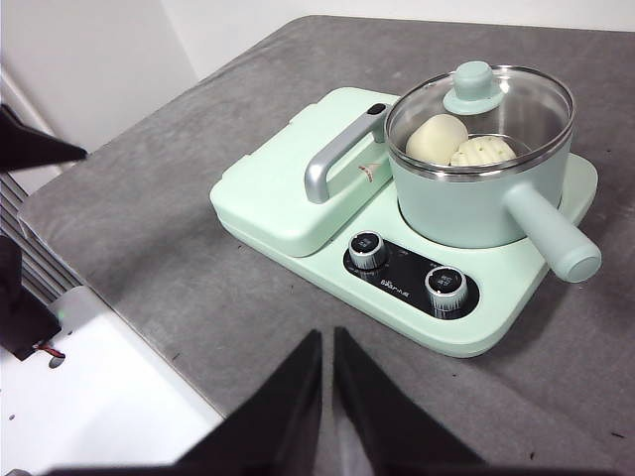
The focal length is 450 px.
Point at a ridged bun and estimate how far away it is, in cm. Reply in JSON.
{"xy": [483, 151], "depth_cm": 39.2}
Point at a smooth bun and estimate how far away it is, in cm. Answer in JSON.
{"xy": [436, 137], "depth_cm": 42.5}
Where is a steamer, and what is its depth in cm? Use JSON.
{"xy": [466, 203], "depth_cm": 36.9}
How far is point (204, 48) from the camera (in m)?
1.444
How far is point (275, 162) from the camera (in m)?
0.524
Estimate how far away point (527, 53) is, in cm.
71.6
